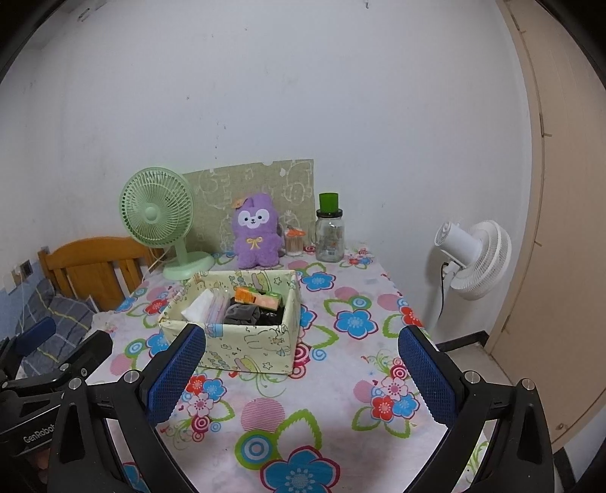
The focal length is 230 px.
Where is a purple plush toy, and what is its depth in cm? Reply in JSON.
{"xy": [257, 244], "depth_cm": 62.5}
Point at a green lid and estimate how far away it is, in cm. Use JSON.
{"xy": [329, 201], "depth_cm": 58.8}
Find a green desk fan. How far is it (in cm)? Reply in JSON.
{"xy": [156, 199], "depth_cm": 47.0}
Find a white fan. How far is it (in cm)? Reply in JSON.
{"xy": [480, 250], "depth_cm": 59.3}
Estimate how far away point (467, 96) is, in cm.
55.4
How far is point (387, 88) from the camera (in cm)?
56.7
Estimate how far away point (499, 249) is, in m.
0.509
